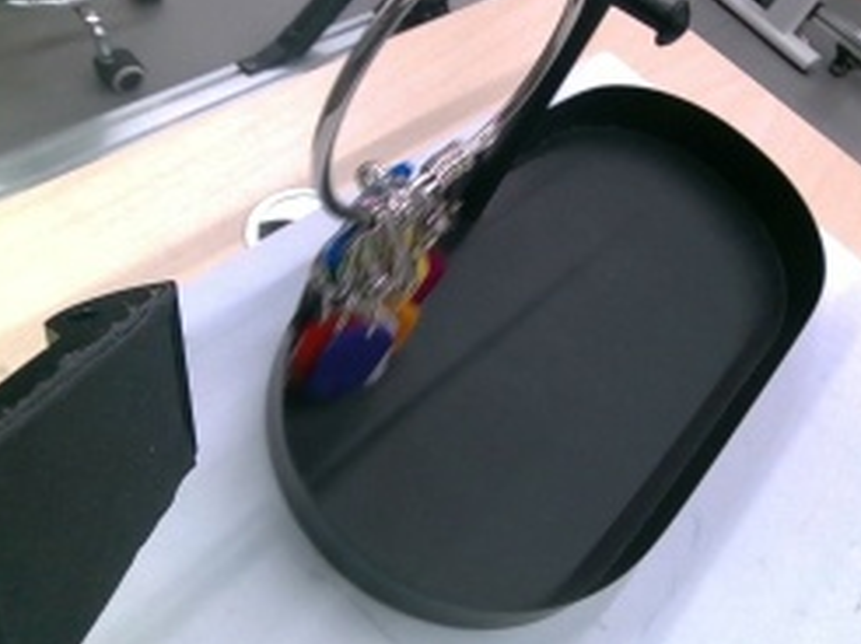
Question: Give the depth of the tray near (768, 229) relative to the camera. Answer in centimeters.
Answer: About 40.1 centimeters.

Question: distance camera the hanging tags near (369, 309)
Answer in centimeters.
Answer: Close to 22.3 centimeters.

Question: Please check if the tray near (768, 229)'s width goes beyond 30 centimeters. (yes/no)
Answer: No.

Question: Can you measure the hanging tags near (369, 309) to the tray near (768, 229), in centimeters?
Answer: Close to 25.9 centimeters.

